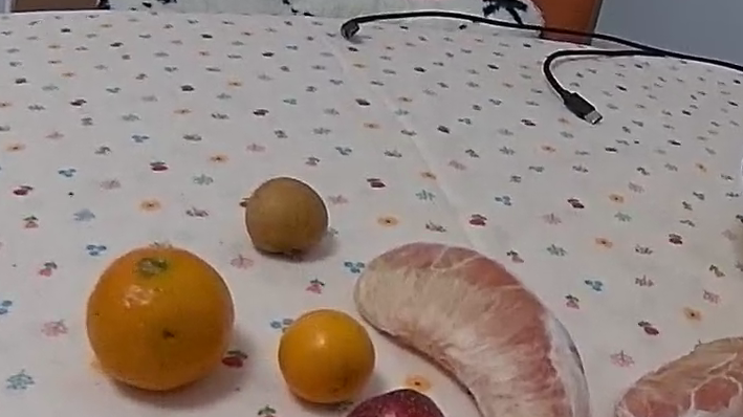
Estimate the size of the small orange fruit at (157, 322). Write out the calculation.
True size ≈ 3.7 cm
Edge pixels: (136, 387), (182, 250)
Size in the image = sqrt((182 - 136)^2 + (387 - 250)^2) = 145 px
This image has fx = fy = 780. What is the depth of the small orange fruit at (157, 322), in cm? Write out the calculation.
Depth = focal length * true size / size in the image = 780 * 3.7 / 145 = 19.9 cm
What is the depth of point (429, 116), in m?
0.39
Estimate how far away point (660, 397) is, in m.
0.22
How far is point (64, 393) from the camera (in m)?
0.19
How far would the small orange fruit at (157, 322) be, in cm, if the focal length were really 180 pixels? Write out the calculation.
Depth = focal length * true size / size in the image = 180 * 3.7 / 145 = 4.6 cm
